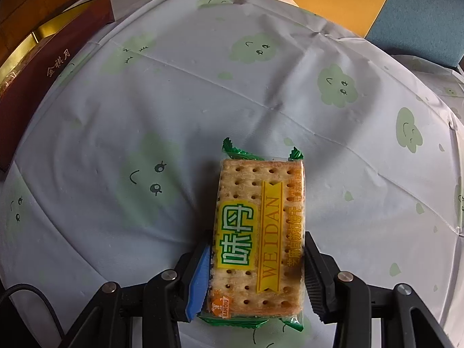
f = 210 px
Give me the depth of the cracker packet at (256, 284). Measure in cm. I'd estimate 9.3 cm.
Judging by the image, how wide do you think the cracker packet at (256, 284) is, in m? It measures about 0.046 m.
